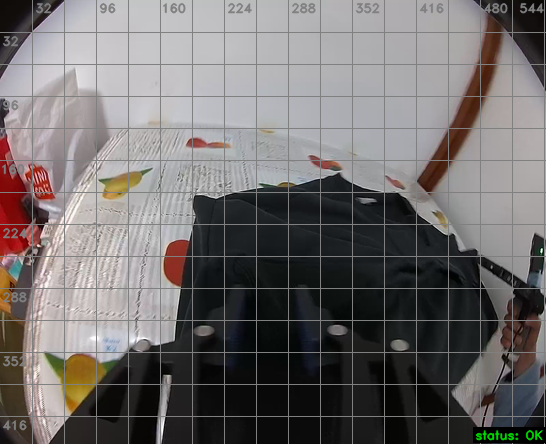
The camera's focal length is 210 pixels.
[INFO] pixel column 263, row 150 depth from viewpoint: 391 millimeters
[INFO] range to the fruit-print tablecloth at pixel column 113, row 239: 186 millimeters
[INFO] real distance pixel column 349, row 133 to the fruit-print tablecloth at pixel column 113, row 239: 563 millimeters
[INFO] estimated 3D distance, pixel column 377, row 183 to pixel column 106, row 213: 550 millimeters
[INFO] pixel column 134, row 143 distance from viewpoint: 304 millimeters
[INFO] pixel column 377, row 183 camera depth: 465 millimeters
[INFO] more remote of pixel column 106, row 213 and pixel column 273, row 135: pixel column 273, row 135
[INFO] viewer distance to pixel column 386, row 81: 357 millimeters
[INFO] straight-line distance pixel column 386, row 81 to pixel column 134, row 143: 587 millimeters
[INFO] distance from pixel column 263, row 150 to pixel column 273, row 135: 93 millimeters
